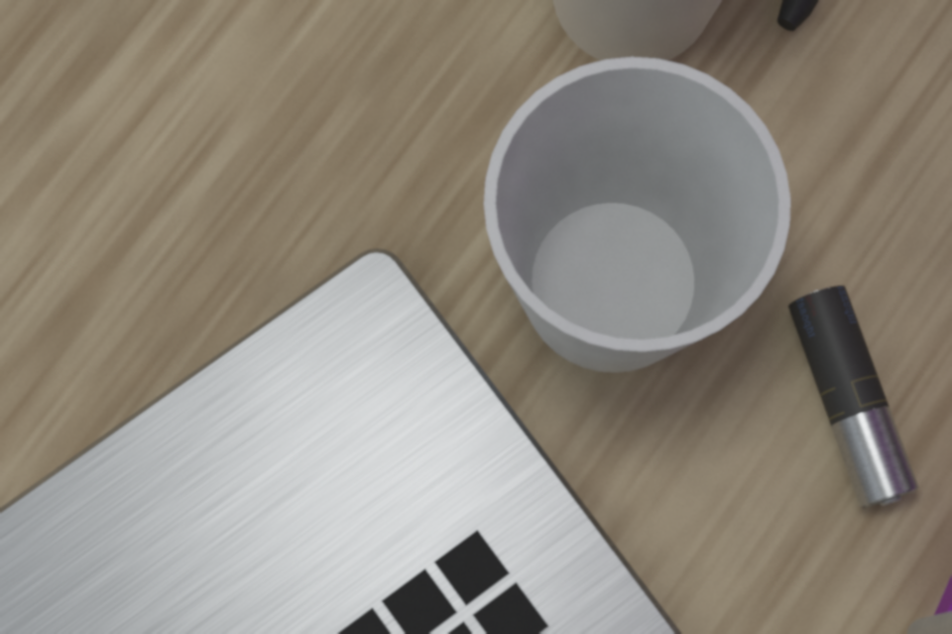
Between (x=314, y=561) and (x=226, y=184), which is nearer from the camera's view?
(x=314, y=561)

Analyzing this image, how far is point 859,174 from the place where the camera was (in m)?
0.564

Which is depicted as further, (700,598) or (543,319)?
(700,598)

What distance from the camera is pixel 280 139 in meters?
0.567

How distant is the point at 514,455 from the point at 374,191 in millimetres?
96

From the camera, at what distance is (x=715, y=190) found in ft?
1.688

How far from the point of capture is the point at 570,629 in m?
0.521

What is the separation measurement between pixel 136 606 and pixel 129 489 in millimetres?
34

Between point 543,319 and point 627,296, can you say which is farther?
point 627,296

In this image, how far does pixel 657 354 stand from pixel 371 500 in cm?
10.4

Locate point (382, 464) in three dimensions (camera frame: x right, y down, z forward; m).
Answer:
(-0.028, 0.044, 0.532)

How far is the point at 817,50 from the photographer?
1.882 ft

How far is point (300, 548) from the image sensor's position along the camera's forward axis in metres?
0.527

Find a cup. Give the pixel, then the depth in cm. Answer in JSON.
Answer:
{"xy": [635, 210], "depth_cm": 55.8}

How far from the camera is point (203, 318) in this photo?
0.554m

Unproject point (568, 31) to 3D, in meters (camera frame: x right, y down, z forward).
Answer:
(0.029, -0.091, 0.569)

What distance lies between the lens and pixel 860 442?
0.528 m

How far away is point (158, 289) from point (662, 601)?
18.2 centimetres
